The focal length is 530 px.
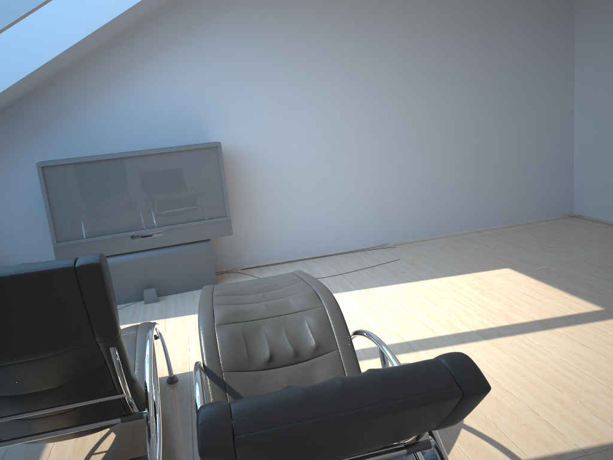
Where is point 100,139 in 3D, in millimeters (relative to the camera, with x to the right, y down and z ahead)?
(-2088, -921, 5392)

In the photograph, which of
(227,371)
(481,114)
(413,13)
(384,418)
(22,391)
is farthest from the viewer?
(481,114)

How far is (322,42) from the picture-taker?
5.72 meters

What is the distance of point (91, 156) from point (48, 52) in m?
0.95

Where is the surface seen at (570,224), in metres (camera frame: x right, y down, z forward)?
(3.22, -0.06, 6.46)

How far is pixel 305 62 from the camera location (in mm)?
5722

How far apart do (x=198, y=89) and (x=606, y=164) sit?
15.5 feet

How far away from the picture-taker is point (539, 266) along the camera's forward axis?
5.06m

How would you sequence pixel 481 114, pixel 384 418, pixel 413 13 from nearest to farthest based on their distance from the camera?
pixel 384 418
pixel 413 13
pixel 481 114

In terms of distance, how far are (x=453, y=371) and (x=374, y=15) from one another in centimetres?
519

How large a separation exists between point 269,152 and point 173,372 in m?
2.88

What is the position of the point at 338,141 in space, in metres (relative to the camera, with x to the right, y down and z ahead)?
(0.36, -1.00, 5.97)

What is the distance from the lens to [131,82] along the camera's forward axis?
5.36 meters

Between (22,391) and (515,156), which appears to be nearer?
(22,391)

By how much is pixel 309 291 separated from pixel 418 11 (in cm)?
432

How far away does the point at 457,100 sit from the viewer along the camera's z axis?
6.20 metres

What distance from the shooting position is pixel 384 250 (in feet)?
20.2

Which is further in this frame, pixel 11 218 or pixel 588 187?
pixel 588 187

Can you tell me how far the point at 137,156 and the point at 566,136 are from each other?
511 cm

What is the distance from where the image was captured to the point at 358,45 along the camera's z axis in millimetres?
5819

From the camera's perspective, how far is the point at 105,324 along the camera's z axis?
1.79 metres

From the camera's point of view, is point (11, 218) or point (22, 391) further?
point (11, 218)

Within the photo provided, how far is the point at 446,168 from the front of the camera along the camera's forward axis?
20.8 feet
